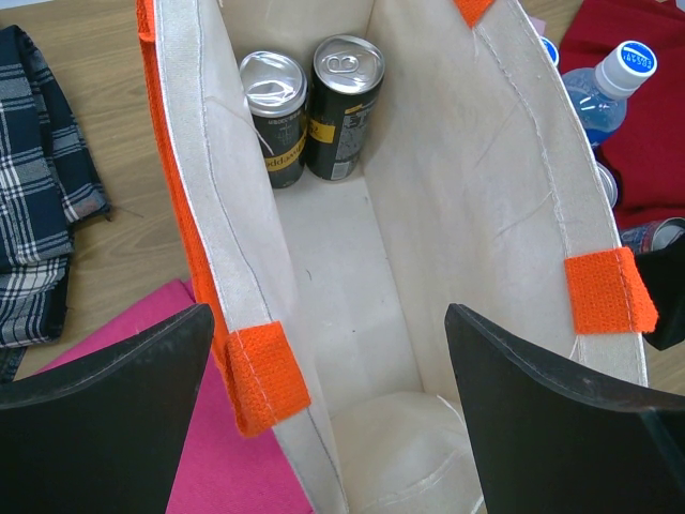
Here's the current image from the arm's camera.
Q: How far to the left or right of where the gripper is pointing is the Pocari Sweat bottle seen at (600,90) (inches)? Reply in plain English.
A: The left/right displacement of the Pocari Sweat bottle seen at (600,90) relative to the tool tip is 7.5 inches right.
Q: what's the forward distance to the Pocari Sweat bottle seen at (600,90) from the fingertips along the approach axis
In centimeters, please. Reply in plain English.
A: Moving straight along its axis, the tool tip reaches the level of the Pocari Sweat bottle seen at (600,90) after 20.4 centimeters.
